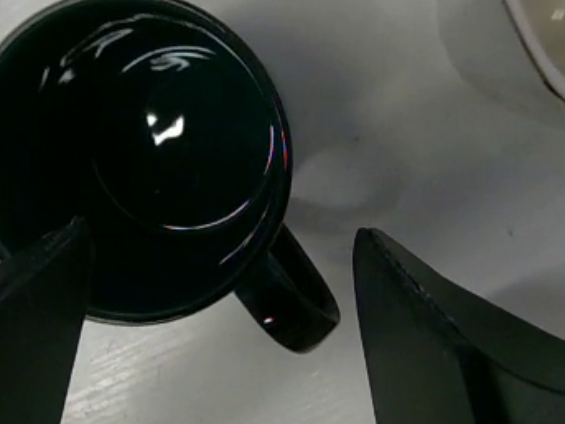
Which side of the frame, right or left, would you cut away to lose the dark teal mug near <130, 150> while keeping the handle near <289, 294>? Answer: left
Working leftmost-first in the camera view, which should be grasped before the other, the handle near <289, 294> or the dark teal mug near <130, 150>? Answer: the dark teal mug
